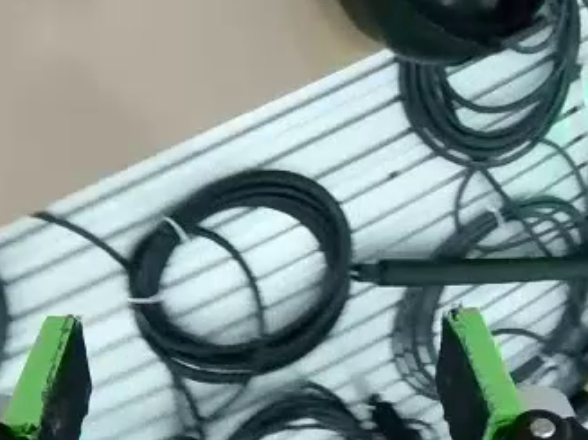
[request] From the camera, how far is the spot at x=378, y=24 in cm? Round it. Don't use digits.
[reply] Twenty-six centimetres.
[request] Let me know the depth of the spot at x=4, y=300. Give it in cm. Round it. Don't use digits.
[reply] Forty-six centimetres.
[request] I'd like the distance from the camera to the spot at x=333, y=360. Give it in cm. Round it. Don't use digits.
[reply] Fifty-eight centimetres.
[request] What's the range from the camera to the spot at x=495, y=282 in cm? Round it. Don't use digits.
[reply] Fifty-six centimetres.
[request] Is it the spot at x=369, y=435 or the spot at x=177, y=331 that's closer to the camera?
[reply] The spot at x=177, y=331.
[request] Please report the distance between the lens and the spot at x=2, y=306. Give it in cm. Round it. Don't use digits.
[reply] Forty-five centimetres.
